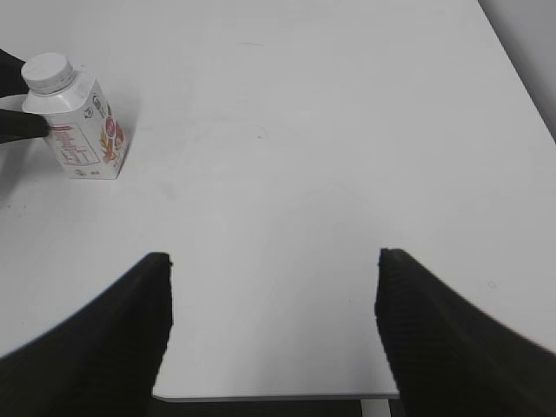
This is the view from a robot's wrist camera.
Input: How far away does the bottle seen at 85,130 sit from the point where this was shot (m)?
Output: That's 0.396 m.
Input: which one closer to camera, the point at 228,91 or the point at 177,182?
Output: The point at 177,182.
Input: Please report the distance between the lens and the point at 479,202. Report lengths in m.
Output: Its depth is about 0.415 m.
